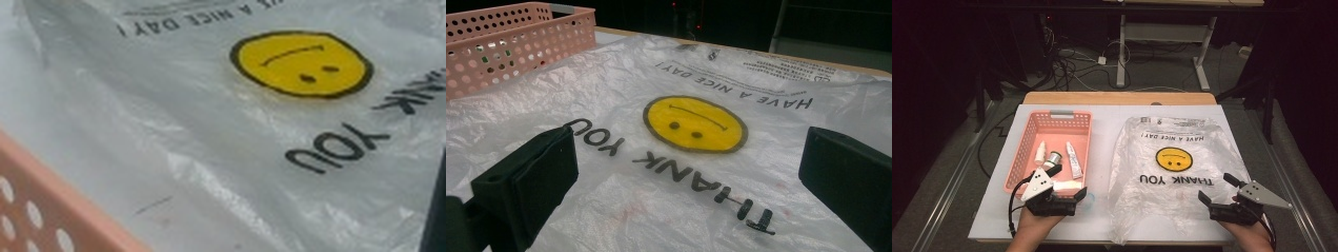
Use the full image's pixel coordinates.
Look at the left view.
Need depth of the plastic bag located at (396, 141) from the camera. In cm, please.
35.2 centimetres.

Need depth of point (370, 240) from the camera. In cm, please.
27.7 centimetres.

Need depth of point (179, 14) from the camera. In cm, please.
43.4 centimetres.

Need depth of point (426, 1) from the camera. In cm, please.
52.2 centimetres.

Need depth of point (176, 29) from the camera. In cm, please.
41.9 centimetres.

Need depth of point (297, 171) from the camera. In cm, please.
31.4 centimetres.

